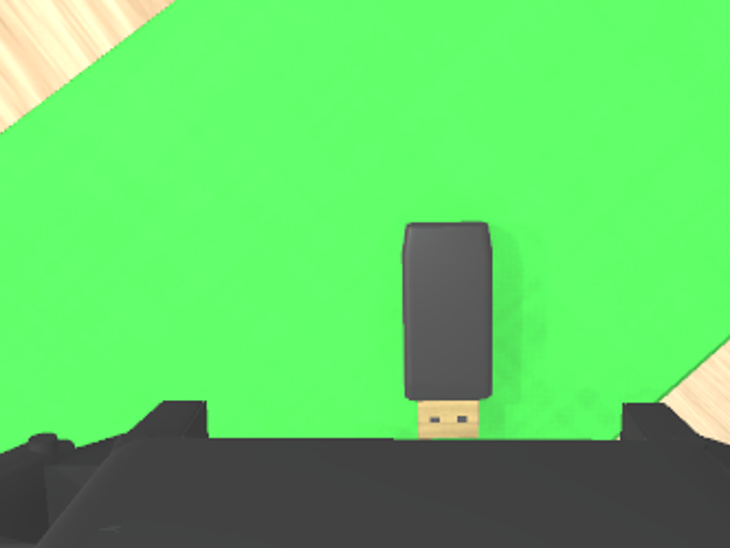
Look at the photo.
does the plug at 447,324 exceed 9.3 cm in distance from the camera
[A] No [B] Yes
B
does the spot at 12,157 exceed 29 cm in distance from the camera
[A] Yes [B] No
B
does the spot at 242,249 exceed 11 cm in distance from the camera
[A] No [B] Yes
B
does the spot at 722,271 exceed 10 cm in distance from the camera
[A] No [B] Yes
B
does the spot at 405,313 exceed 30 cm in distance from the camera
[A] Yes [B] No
B
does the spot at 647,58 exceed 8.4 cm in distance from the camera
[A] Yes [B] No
A
